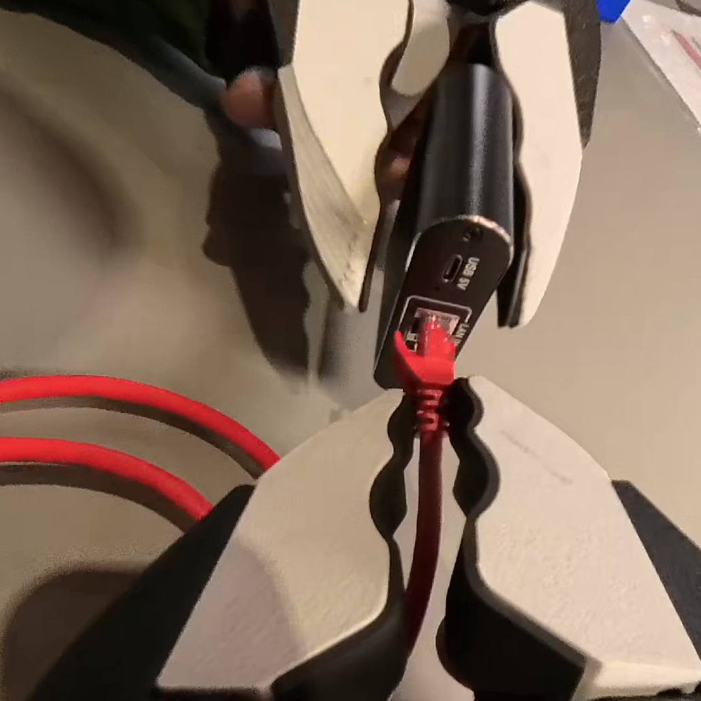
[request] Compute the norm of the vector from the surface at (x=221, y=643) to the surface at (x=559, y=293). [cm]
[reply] 24.0
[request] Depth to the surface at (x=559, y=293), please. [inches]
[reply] 10.4
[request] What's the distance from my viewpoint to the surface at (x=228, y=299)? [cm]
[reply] 21.5
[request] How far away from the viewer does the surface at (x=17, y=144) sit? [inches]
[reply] 9.3
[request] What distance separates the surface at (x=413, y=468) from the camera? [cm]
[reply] 18.6
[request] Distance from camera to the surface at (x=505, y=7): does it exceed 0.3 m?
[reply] no
